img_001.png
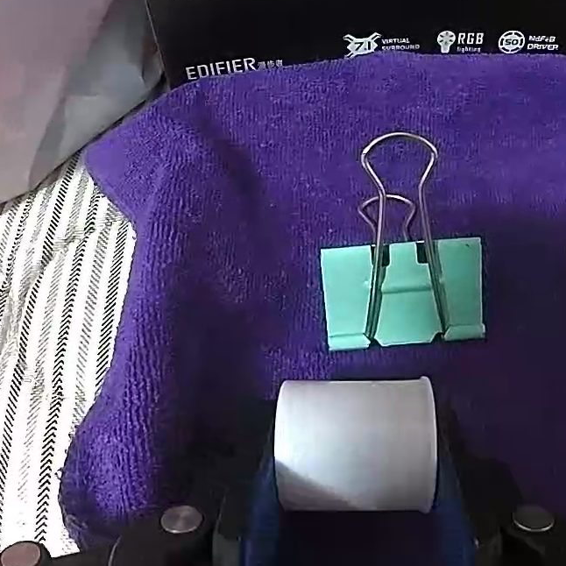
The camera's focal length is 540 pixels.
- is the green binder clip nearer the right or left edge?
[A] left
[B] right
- B
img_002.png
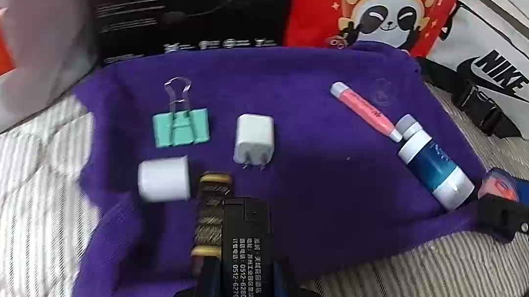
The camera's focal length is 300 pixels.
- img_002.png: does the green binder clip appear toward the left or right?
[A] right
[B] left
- B
